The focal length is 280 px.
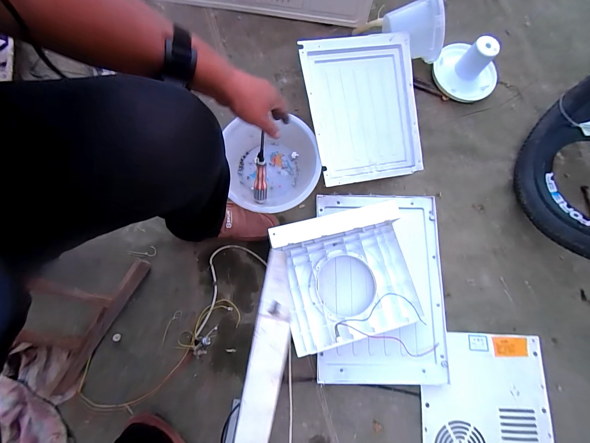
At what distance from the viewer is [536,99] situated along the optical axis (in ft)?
2.583

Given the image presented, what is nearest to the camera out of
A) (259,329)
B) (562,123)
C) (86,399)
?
(259,329)

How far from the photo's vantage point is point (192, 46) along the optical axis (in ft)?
1.133

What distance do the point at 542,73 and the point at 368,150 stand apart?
0.579 m

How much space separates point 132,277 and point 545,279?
999 mm

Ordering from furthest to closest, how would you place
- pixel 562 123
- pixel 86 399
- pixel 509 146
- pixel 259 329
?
pixel 509 146 > pixel 562 123 > pixel 86 399 > pixel 259 329

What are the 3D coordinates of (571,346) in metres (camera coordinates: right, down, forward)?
(0.658, 0.296, 0.661)

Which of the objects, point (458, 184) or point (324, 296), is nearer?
point (324, 296)

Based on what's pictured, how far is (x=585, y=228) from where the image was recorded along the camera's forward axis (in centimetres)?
57.5

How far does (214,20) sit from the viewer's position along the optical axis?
0.854m

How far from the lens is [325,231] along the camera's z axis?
1.942 feet

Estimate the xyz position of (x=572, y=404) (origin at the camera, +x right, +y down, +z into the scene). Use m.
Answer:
(0.637, 0.419, 0.638)

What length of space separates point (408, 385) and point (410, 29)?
0.870m

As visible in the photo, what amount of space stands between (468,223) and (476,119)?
294mm

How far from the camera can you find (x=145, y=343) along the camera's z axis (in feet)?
2.109

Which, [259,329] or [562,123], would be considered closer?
[259,329]

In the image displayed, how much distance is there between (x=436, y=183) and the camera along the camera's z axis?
2.397 feet

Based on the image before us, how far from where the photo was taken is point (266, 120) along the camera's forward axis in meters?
0.444

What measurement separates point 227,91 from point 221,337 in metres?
0.526

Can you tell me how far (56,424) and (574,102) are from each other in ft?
4.537

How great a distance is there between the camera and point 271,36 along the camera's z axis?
0.824 meters

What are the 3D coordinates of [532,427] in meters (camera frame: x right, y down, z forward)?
(0.523, 0.455, 0.614)
